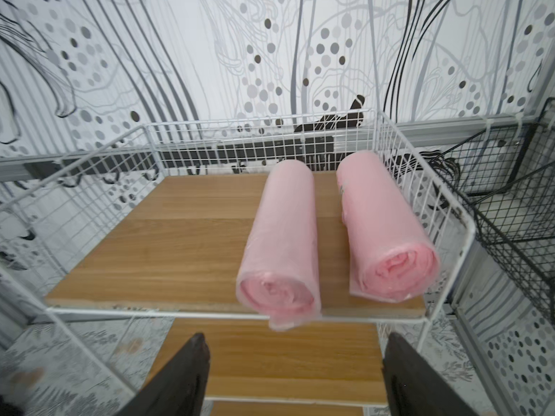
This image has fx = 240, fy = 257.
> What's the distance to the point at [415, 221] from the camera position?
around 15.3 centimeters
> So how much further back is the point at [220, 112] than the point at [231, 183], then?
around 8.2 centimeters
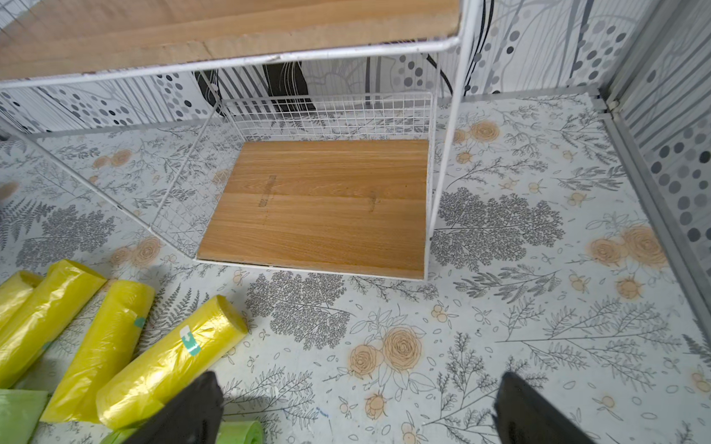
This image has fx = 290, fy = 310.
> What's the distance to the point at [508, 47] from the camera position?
around 41.0 centimeters
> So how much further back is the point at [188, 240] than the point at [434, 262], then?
around 7.2 centimeters
